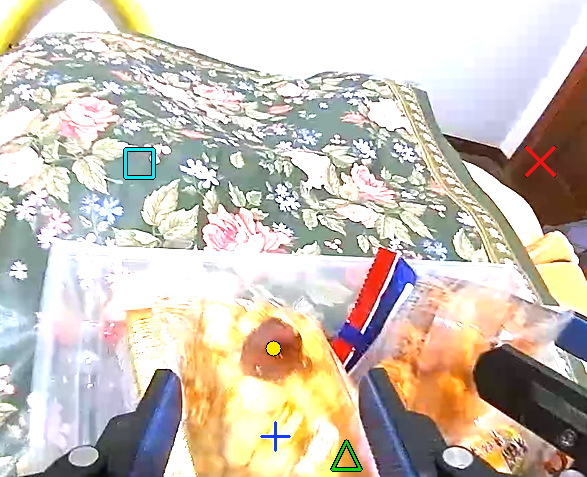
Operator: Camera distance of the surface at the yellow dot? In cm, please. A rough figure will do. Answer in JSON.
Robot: {"result_cm": 12}
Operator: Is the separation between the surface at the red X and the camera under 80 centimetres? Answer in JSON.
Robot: {"result": false}
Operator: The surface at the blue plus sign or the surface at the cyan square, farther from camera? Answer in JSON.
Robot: {"result": "surface at the cyan square"}
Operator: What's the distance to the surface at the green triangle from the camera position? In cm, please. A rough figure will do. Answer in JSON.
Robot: {"result_cm": 11}
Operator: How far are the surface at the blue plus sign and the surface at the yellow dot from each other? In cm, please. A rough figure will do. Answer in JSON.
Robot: {"result_cm": 3}
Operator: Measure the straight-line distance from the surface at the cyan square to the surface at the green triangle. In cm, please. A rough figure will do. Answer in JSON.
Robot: {"result_cm": 22}
